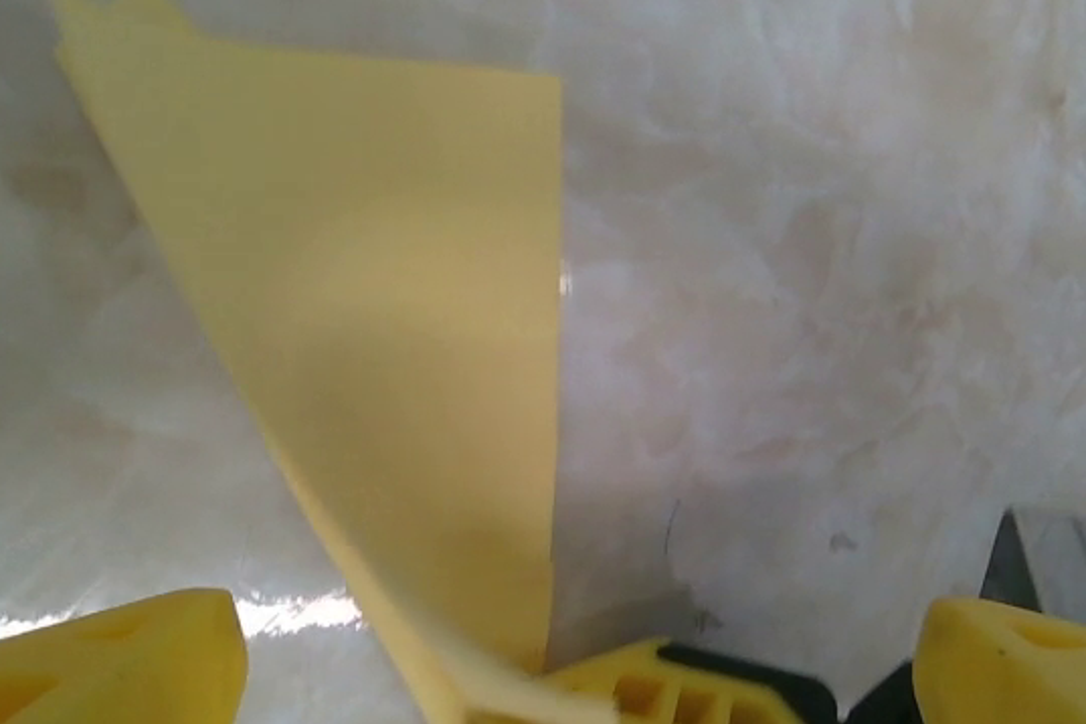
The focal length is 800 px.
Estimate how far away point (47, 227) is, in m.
0.111
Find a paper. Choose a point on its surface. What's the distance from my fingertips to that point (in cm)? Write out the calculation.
Where the fingertips would meet: at (582, 633), depth: about 9.4 cm
Paper: at (387, 316), depth: about 14.2 cm
Ahead = object depth - fingertip depth = 14.2 - 9.4 = 4.8 cm
Right of the fingertips: about -3.4 cm
Down from the fingertips: about -3.9 cm
Distance = sqrt(ahead^2 + right^2 + down^2) = sqrt(4.8^2 + (-3.4)^2 + (-3.9)^2) = 7.1 cm
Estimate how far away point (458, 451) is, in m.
0.155
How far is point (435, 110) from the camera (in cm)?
13.9
